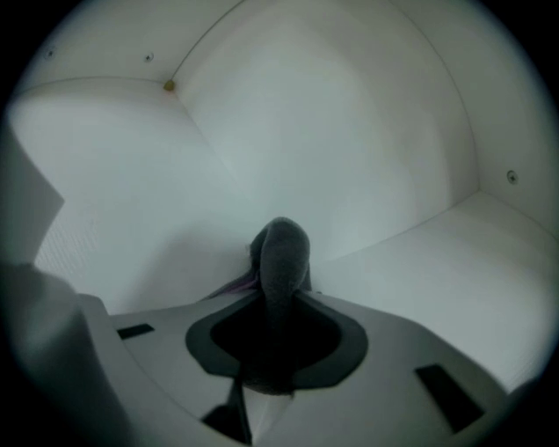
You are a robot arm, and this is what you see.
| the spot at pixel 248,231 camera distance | 17 cm |
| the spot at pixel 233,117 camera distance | 13 cm |
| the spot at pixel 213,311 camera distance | 7 cm |
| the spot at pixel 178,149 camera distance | 12 cm |
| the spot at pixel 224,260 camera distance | 13 cm |
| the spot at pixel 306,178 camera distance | 14 cm |
